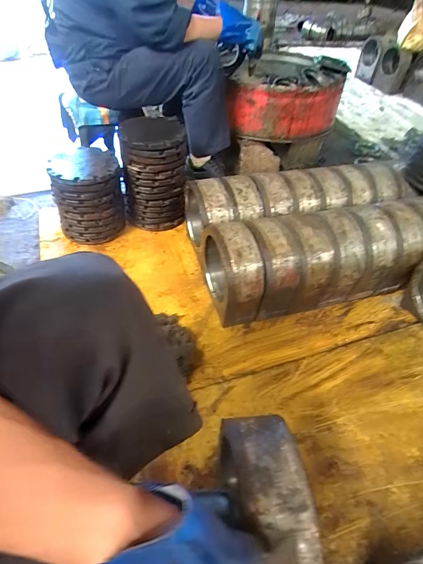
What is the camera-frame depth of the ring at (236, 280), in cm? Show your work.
Edge pixels: (222, 223), (247, 323)
Actual size across the line of sight ≈ 27.4 cm
Size in the image = sqrt((247 - 222)^2 + (323 - 223)^2) = 103 px
Focal length ≈ 330 px
Distance = focal length * actual size / size in the image = 330 * 27.4 / 103 = 87.8 cm
